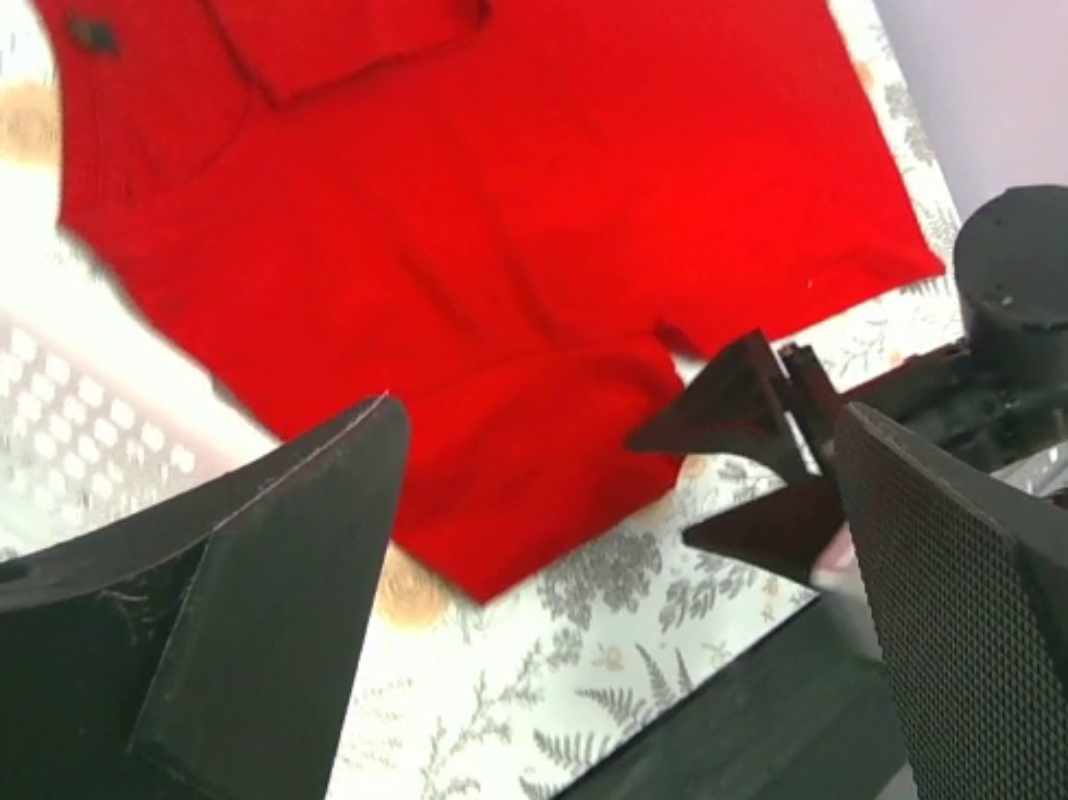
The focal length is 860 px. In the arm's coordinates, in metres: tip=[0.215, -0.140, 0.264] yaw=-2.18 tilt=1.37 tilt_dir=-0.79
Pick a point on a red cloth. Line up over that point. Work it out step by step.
Red cloth: at (451, 116)
Spot straight below the gripper: (200, 562)
Error right in the image: about 0.079 m
Error up in the image: about 0.236 m
Image right, in the arm's axes = (cos(yaw), sin(yaw)) = (cos(-2.18), sin(-2.18)) = (-0.572, -0.820)
Image up, in the arm's axes = (-sin(yaw), cos(yaw)) = (0.820, -0.572)
Move = error right * image right + error up * image up = 0.079 * (-0.572, -0.820) + 0.236 * (0.820, -0.572) = (0.148, -0.200) m
Goal = tip + move = (0.215, -0.140) + (0.148, -0.200) = (0.363, -0.340) m
Distance to move = sqrt(0.148^2 + (-0.200)^2) = 0.249 m
Lined up already (within 0.02 m)? 0.249 >= 0.02, so no
